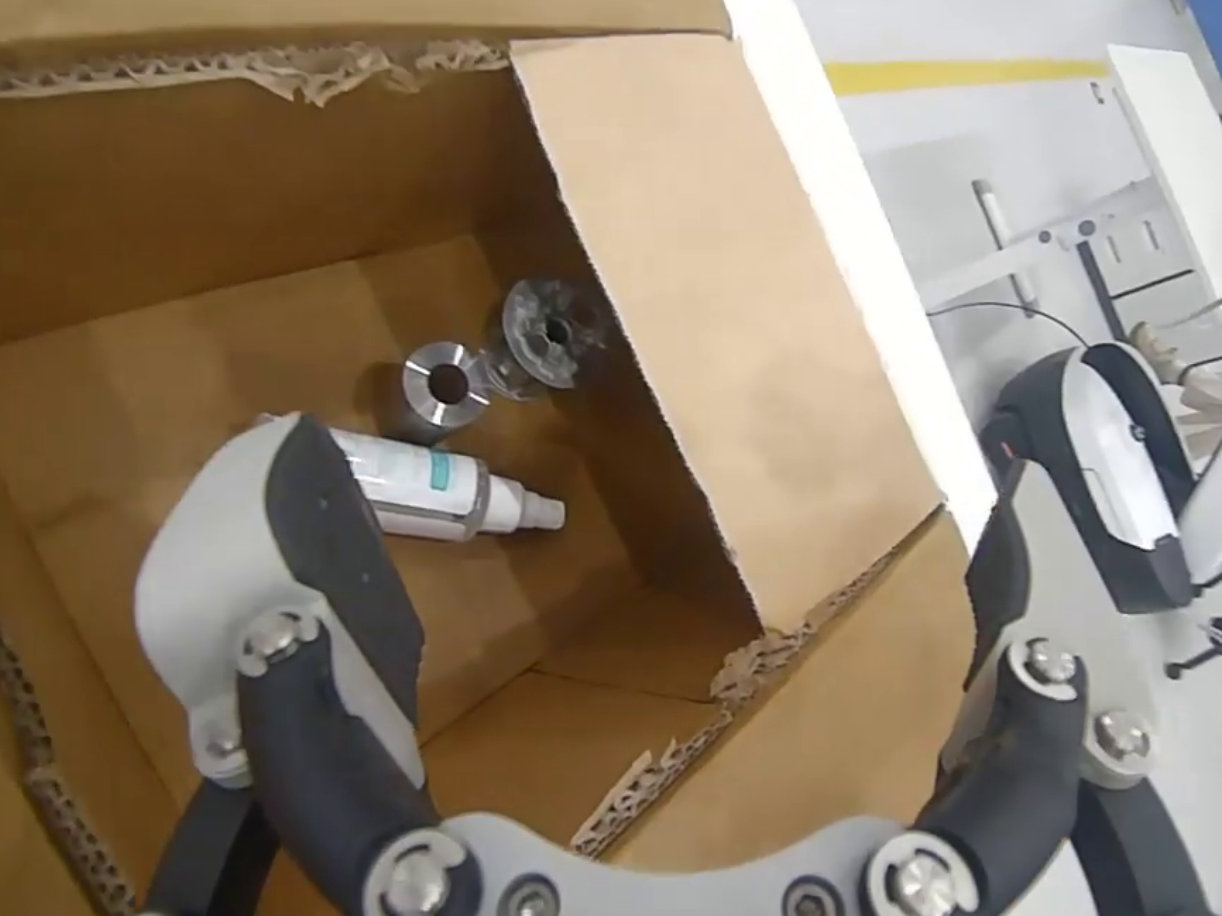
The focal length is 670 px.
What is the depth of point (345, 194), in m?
0.262
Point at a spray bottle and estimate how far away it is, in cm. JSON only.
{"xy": [429, 483], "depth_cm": 28.8}
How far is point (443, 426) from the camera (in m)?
0.287
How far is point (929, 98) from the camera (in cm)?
218.1
